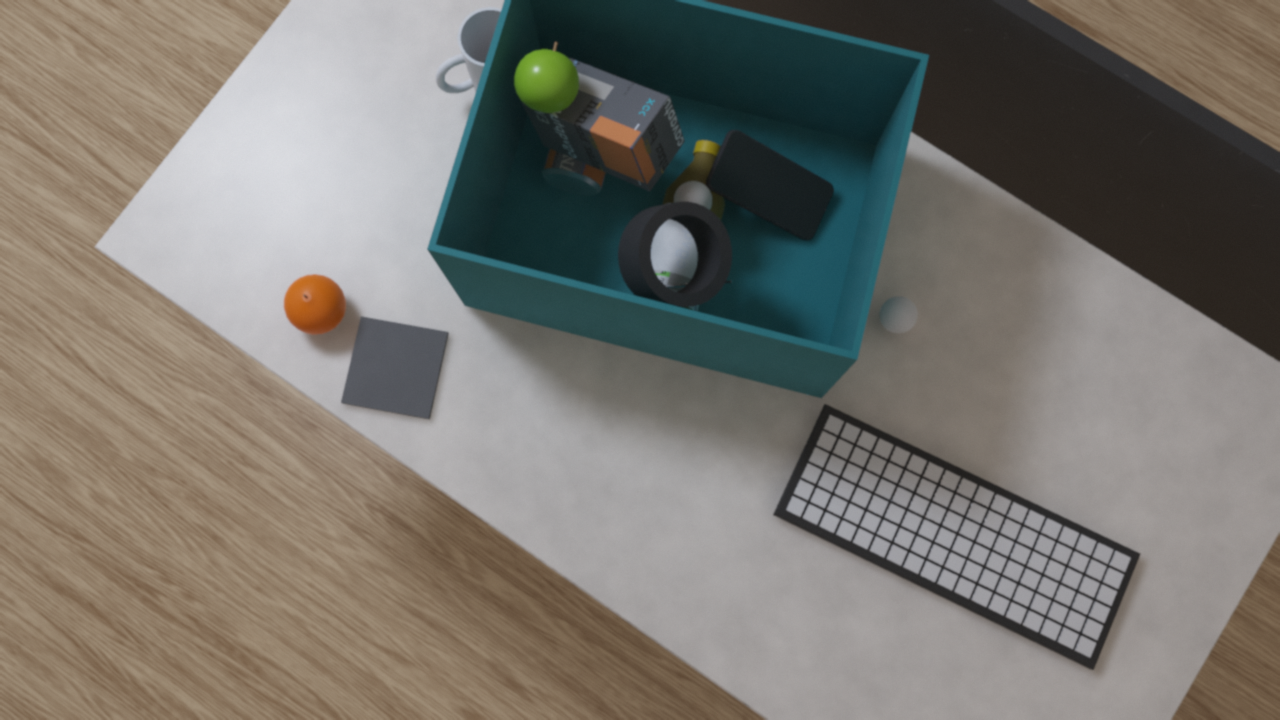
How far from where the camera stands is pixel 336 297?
122.8 cm

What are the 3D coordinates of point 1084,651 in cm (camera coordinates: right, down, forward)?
(45.1, 29.6, 118.1)

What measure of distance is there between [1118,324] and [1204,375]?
104 mm

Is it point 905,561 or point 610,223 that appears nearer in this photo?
point 905,561

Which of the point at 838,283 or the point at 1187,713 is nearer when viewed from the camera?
the point at 838,283

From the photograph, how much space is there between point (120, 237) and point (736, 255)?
26.86 inches

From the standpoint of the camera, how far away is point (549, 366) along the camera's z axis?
1.259 metres

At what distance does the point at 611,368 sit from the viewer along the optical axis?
1.258m

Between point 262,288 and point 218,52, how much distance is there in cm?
105.6

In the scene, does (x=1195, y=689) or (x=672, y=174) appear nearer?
(x=672, y=174)

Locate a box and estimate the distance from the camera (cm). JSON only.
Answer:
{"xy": [613, 127], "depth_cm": 112.2}

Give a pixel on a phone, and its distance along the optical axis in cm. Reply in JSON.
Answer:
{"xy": [769, 185], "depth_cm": 124.4}

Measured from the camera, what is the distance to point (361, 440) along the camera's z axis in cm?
200.5

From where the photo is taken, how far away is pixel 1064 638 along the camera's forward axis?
3.884 feet

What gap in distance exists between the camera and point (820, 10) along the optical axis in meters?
1.403

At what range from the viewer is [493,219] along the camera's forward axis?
4.179 feet

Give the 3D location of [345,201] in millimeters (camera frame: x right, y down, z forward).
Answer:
(-328, -177, 1296)

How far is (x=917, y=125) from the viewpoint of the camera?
1506 mm

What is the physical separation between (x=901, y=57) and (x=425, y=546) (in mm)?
1224
